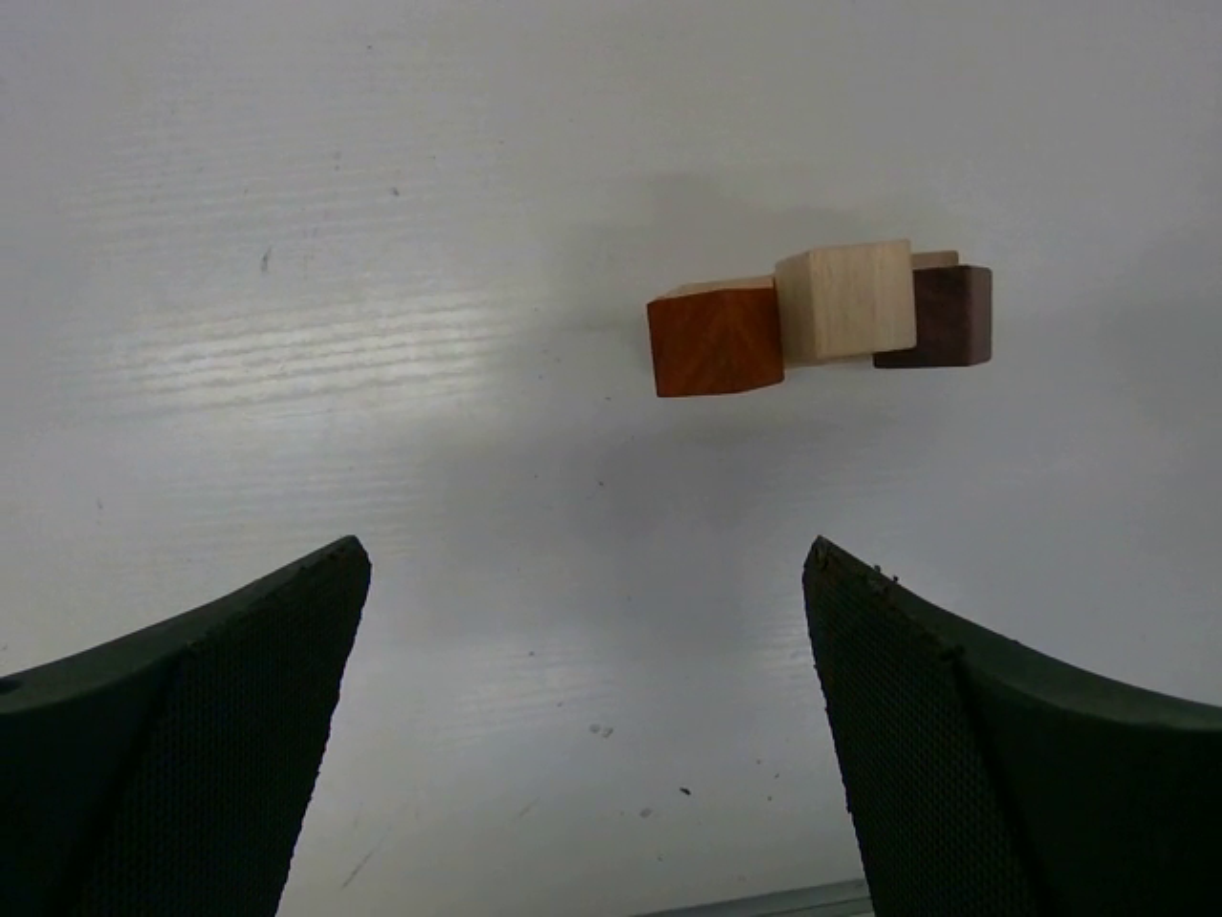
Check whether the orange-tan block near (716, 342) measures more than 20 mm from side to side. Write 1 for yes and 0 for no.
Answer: 1
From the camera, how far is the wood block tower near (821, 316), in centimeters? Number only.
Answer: 20
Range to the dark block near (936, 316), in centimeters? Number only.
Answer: 22
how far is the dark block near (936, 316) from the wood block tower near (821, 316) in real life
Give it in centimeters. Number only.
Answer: 4
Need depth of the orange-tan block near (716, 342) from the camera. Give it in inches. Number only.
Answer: 8
